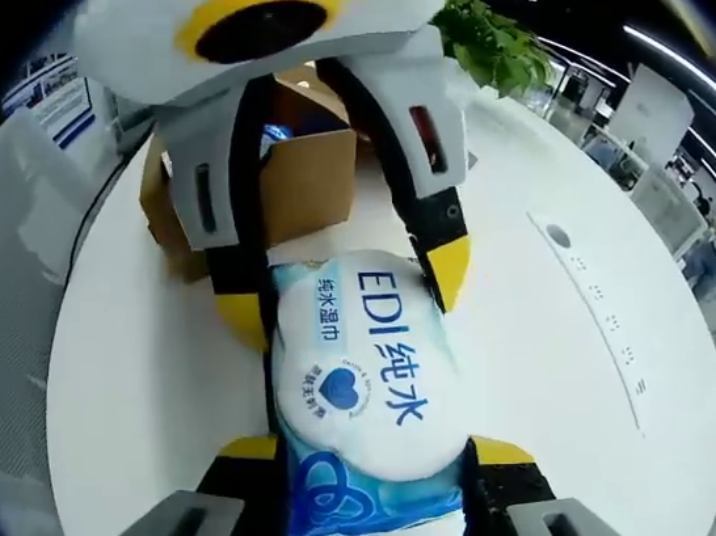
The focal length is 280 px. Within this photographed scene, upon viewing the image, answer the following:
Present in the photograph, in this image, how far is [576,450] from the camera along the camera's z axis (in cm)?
12.7

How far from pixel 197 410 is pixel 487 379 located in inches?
7.72

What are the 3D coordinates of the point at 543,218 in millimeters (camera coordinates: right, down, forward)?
(240, -75, 303)

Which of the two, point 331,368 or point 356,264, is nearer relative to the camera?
point 331,368

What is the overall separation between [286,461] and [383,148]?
0.394 ft

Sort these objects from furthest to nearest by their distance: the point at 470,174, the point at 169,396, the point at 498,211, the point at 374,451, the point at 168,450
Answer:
the point at 470,174 → the point at 498,211 → the point at 169,396 → the point at 168,450 → the point at 374,451

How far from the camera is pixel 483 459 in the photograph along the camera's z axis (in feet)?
0.231

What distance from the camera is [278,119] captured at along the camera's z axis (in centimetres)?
32.4

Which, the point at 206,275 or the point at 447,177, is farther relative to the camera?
the point at 206,275

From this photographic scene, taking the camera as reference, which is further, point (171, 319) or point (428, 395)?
point (171, 319)

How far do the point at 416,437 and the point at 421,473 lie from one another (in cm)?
1.4

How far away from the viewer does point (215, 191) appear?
91 millimetres

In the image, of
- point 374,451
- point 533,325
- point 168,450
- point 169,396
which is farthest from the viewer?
point 533,325

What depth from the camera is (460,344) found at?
18.2 cm

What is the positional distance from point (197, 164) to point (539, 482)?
0.154m

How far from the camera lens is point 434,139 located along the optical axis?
0.294ft

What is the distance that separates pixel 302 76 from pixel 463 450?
1.648 ft

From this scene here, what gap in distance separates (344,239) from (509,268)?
0.156m

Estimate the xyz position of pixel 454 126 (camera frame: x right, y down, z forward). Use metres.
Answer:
(0.033, -0.052, 0.085)

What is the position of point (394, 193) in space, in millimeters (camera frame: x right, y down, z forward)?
(14, -30, 107)

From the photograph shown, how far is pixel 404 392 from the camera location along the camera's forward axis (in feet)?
0.302

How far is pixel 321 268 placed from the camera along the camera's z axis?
13.5 centimetres

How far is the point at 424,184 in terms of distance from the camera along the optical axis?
9.7cm
